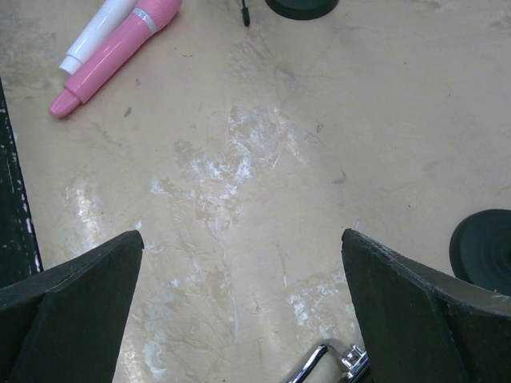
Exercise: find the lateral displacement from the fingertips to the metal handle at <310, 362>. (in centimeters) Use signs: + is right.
6.3

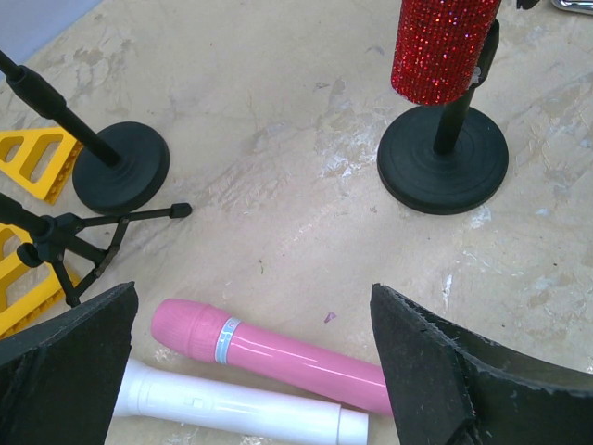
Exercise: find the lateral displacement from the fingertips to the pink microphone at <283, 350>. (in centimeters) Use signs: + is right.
1.5

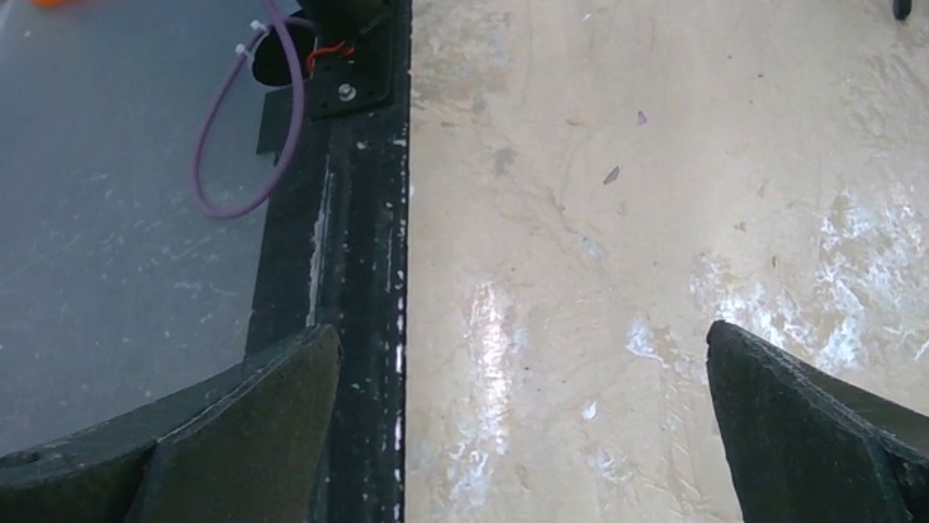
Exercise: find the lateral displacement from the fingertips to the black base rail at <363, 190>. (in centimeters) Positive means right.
-11.2

